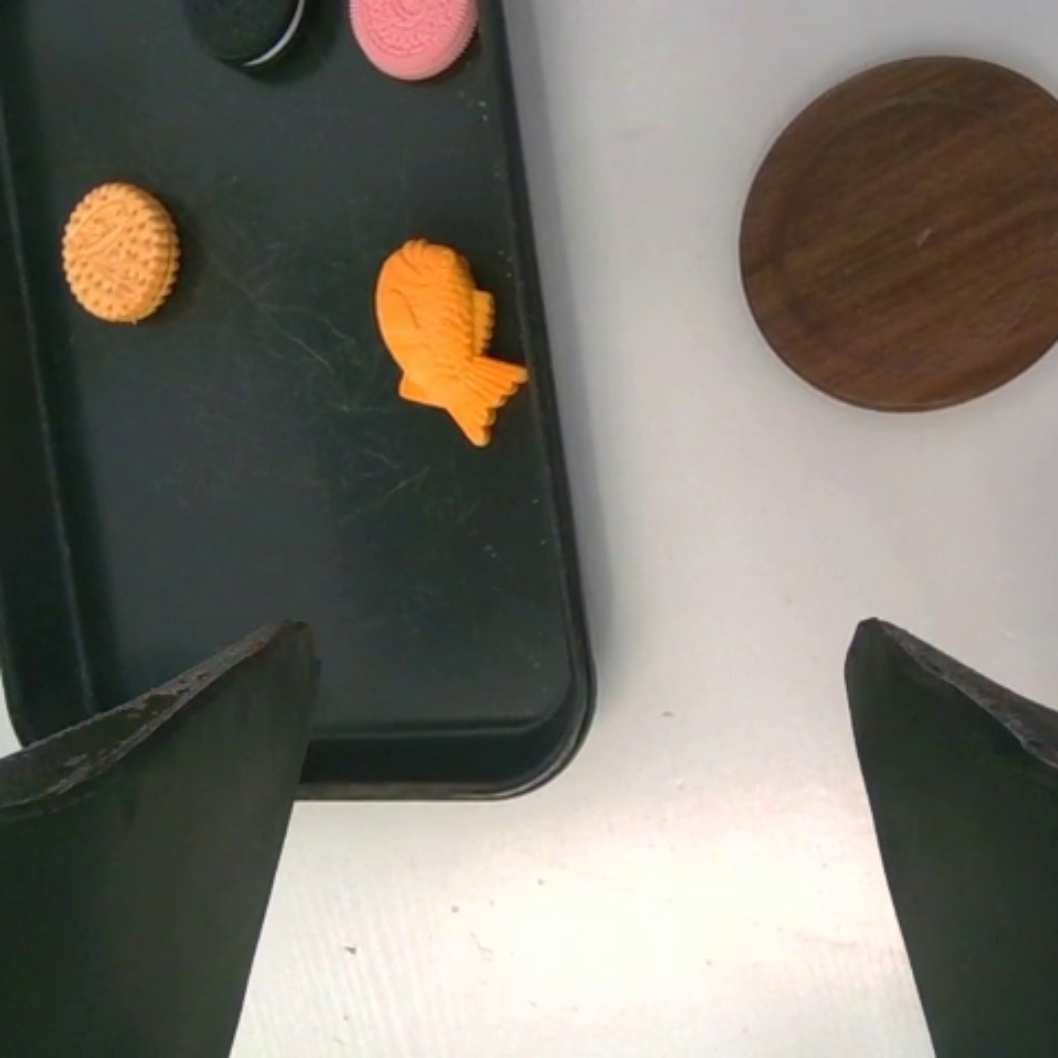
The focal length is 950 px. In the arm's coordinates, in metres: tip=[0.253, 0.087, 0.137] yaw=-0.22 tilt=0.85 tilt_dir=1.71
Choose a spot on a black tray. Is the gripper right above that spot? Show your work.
Black tray: at (223, 490)
Where the gripper would land: (754, 540)
Gap right in the picture ≈ -0.191 m
Gap up in the picture ≈ 0.007 m
Picture right, in the arm's axes = (cos(yaw), sin(yaw)) = (cos(-0.22), sin(-0.22)) = (0.976, -0.218)
Picture up, in the arm's axes = (-sin(yaw), cos(yaw)) = (0.218, 0.976)
Move = gap right * picture right + gap up * picture up = -0.191 * (0.976, -0.218) + 0.007 * (0.218, 0.976) = (-0.185, 0.048) m
Goal = tip + move = (0.253, 0.087) + (-0.185, 0.048) = (0.068, 0.135) m
Distance to move = sqrt((-0.185)^2 + 0.048^2) = 0.191 m
Lined up (within 0.02 m)? 0.191 >= 0.02, so no
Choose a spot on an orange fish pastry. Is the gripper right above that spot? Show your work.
Orange fish pastry: at (430, 303)
Where the gripper would land: (754, 540)
Gap right in the picture ≈ -0.095 m
Gap up in the picture ≈ 0.068 m
Picture right, in the arm's axes = (cos(yaw), sin(yaw)) = (cos(-0.22), sin(-0.22)) = (0.976, -0.218)
Picture up, in the arm's axes = (-sin(yaw), cos(yaw)) = (0.218, 0.976)
Move = gap right * picture right + gap up * picture up = -0.095 * (0.976, -0.218) + 0.068 * (0.218, 0.976) = (-0.078, 0.087) m
Goal = tip + move = (0.253, 0.087) + (-0.078, 0.087) = (0.175, 0.174) m
Distance to move = sqrt((-0.078)^2 + 0.087^2) = 0.117 m
Lined up (within 0.02 m)? 0.117 >= 0.02, so no
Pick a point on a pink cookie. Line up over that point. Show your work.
Pink cookie: at (406, 45)
Where the gripper would land: (754, 540)
Gap right in the picture ≈ -0.108 m
Gap up in the picture ≈ 0.146 m
Picture right, in the arm's axes = (cos(yaw), sin(yaw)) = (cos(-0.22), sin(-0.22)) = (0.976, -0.218)
Picture up, in the arm's axes = (-sin(yaw), cos(yaw)) = (0.218, 0.976)
Move = gap right * picture right + gap up * picture up = -0.108 * (0.976, -0.218) + 0.146 * (0.218, 0.976) = (-0.074, 0.166) m
Goal = tip + move = (0.253, 0.087) + (-0.074, 0.166) = (0.179, 0.253) m
Distance to move = sqrt((-0.074)^2 + 0.166^2) = 0.182 m
Lined up to begin with (within 0.02 m)? 0.182 >= 0.02, so no
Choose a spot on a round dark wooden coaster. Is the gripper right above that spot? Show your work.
Round dark wooden coaster: at (924, 203)
Where the gripper would land: (754, 540)
Gap right in the picture ≈ 0.042 m
Gap up in the picture ≈ 0.088 m
Picture right, in the arm's axes = (cos(yaw), sin(yaw)) = (cos(-0.22), sin(-0.22)) = (0.976, -0.218)
Picture up, in the arm's axes = (-sin(yaw), cos(yaw)) = (0.218, 0.976)
Move = gap right * picture right + gap up * picture up = 0.042 * (0.976, -0.218) + 0.088 * (0.218, 0.976) = (0.060, 0.077) m
Goal = tip + move = (0.253, 0.087) + (0.060, 0.077) = (0.313, 0.164) m
Distance to move = sqrt(0.060^2 + 0.077^2) = 0.098 m
Lined up (within 0.02 m)? 0.098 >= 0.02, so no
